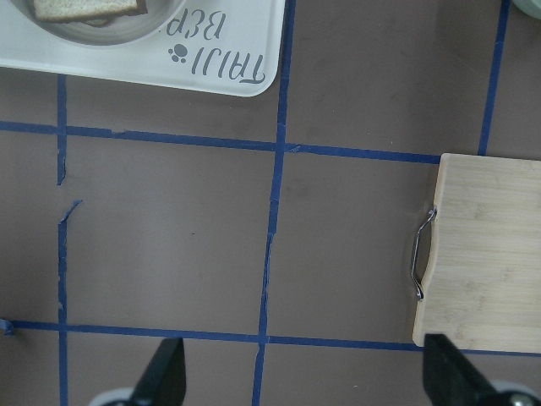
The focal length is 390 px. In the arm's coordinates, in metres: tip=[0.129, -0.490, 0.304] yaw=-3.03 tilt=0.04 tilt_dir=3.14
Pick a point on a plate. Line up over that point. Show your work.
Plate: pixel (127, 29)
Going straight down, the gripper lands at: (273, 222)
Gap right in the picture: about -0.151 m
Gap up in the picture: about 0.217 m
Picture right, in the arm's axes = (cos(yaw), sin(yaw)) = (cos(-3.03), sin(-3.03)) = (-0.994, -0.111)
Picture up, in the arm's axes = (-sin(yaw), cos(yaw)) = (0.111, -0.994)
Move = gap right * picture right + gap up * picture up = -0.151 * (-0.994, -0.111) + 0.217 * (0.111, -0.994) = (0.174, -0.199) m
New position = tip + move = (0.129, -0.490) + (0.174, -0.199) = (0.303, -0.689) m
Distance to move = sqrt(0.174^2 + (-0.199)^2) = 0.264 m
Lined up before moving (within 0.02 m)? 0.264 >= 0.02, so no
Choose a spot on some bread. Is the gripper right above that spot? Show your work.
Bread: pixel (98, 12)
Going straight down, the gripper lands at: (273, 222)
Gap right in the picture: about -0.167 m
Gap up in the picture: about 0.223 m
Picture right, in the arm's axes = (cos(yaw), sin(yaw)) = (cos(-3.03), sin(-3.03)) = (-0.994, -0.111)
Picture up, in the arm's axes = (-sin(yaw), cos(yaw)) = (0.111, -0.994)
Move = gap right * picture right + gap up * picture up = -0.167 * (-0.994, -0.111) + 0.223 * (0.111, -0.994) = (0.191, -0.203) m
New position = tip + move = (0.129, -0.490) + (0.191, -0.203) = (0.320, -0.693) m
Distance to move = sqrt(0.191^2 + (-0.203)^2) = 0.279 m
Lined up (within 0.02 m)? 0.279 >= 0.02, so no
